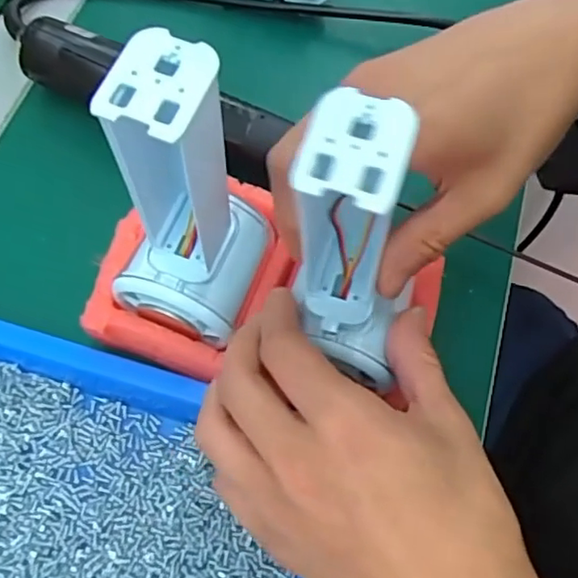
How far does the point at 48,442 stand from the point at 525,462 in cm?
26.6

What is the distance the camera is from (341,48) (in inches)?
15.87

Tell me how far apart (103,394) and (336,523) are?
0.464 ft

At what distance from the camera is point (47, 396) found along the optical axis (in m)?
0.279

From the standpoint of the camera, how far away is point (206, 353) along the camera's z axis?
0.260 meters

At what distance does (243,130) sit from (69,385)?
15.6 centimetres

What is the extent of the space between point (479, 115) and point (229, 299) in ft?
0.394

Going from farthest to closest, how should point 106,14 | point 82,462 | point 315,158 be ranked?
point 106,14 > point 82,462 > point 315,158

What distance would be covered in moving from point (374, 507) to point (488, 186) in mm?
115

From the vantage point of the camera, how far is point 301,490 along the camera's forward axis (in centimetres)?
19.1

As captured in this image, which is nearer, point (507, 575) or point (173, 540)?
point (507, 575)

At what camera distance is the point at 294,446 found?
0.192m

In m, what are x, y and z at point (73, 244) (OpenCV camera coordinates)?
(-0.114, -0.024, 0.321)

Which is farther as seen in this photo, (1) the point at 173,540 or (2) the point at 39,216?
(2) the point at 39,216

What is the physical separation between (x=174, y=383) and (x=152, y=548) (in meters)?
0.070

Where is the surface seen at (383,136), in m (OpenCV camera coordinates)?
(0.024, -0.038, 0.152)

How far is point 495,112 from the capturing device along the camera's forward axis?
0.199 meters

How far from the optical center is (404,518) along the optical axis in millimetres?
184

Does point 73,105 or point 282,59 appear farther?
point 282,59

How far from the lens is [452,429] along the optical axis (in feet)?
0.678

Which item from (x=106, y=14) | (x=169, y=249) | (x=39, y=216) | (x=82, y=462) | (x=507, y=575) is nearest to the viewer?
(x=507, y=575)

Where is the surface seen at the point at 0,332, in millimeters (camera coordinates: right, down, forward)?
(-130, 20, 271)

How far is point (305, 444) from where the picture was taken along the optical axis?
0.191 metres
